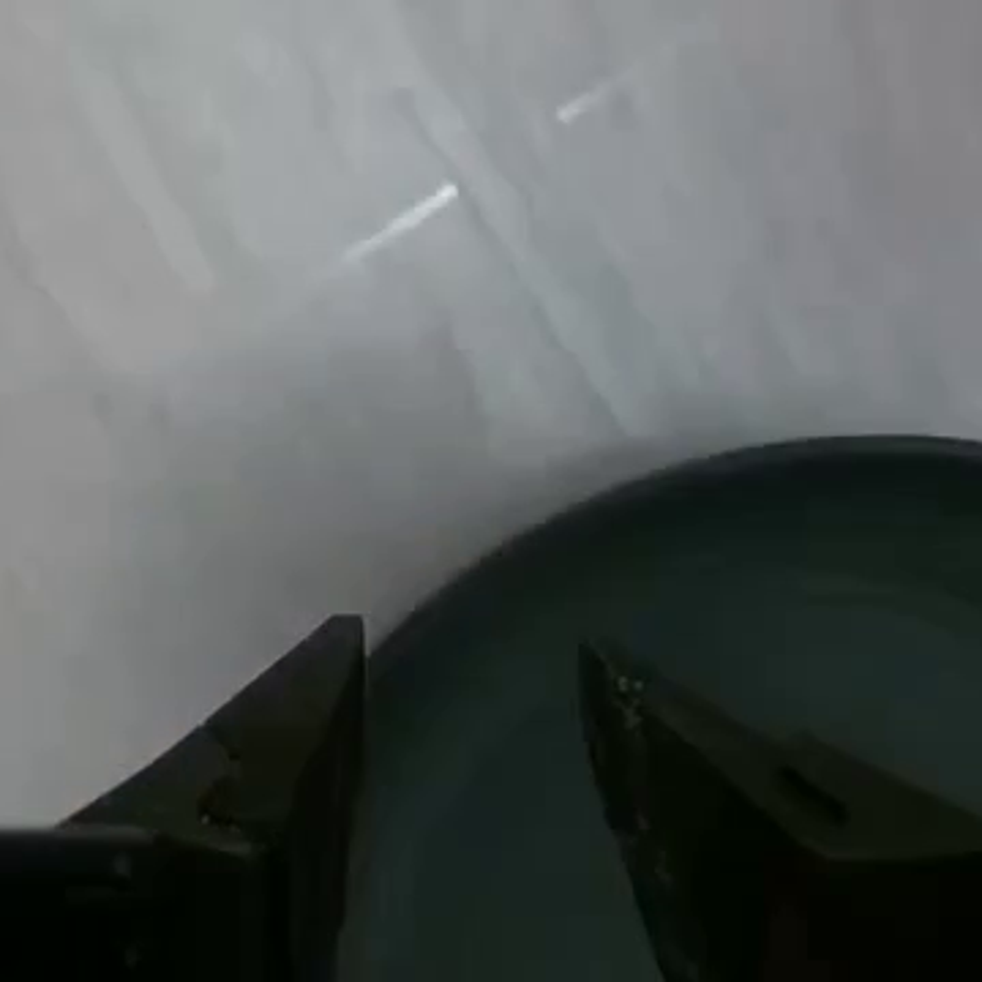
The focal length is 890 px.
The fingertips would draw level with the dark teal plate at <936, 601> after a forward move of 3 cm.
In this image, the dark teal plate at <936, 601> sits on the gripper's right.
